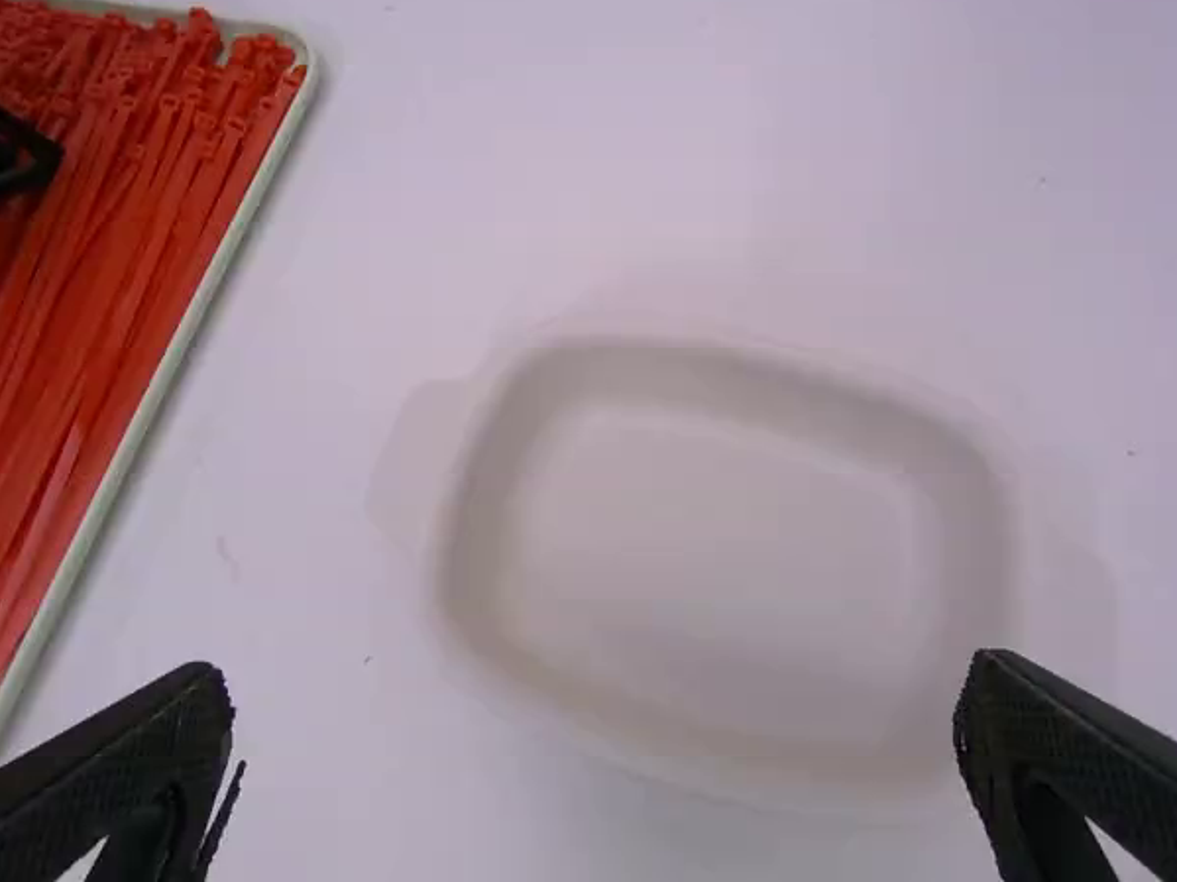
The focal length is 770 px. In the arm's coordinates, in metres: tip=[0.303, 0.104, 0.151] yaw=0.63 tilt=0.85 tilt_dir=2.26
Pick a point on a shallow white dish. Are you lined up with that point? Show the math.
Shallow white dish: at (728, 558)
Going straight down, the gripper lands at: (634, 727)
Error right in the image ≈ 0.035 m
Error up in the image ≈ 0.058 m
Image right, in the arm's axes = (cos(yaw), sin(yaw)) = (cos(0.63), sin(0.63)) = (0.808, 0.589)
Image up, in the arm's axes = (-sin(yaw), cos(yaw)) = (-0.589, 0.808)
Move = error right * image right + error up * image up = 0.035 * (0.808, 0.589) + 0.058 * (-0.589, 0.808) = (-0.006, 0.067) m
New position = tip + move = (0.303, 0.104) + (-0.006, 0.067) = (0.297, 0.171) m
Distance to move = sqrt((-0.006)^2 + 0.067^2) = 0.067 m
Lined up (within 0.02 m)? 0.067 >= 0.02, so no
